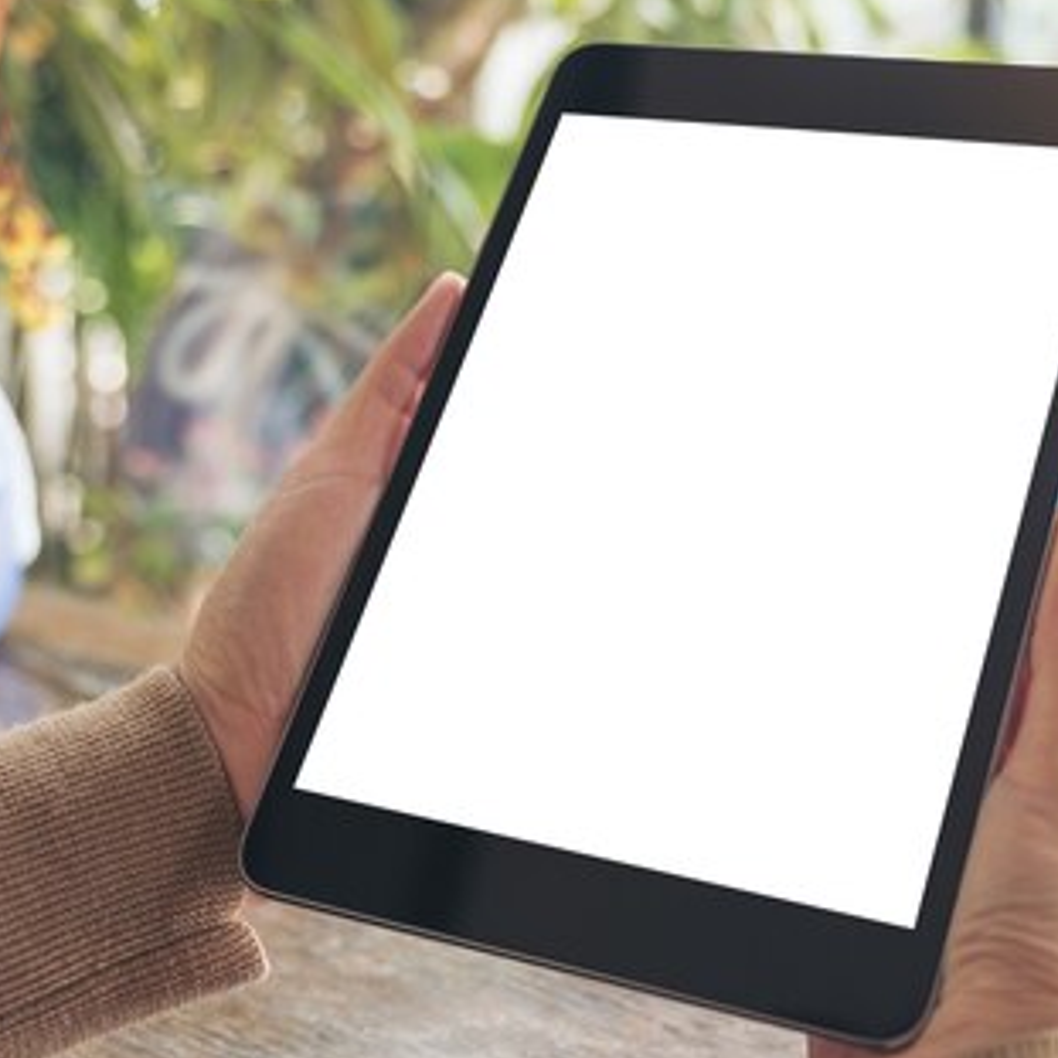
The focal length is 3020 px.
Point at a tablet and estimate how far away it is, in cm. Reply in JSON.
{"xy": [719, 532], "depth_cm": 58.3}
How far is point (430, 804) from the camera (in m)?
0.581
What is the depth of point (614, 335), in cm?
61.3
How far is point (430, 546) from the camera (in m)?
0.612
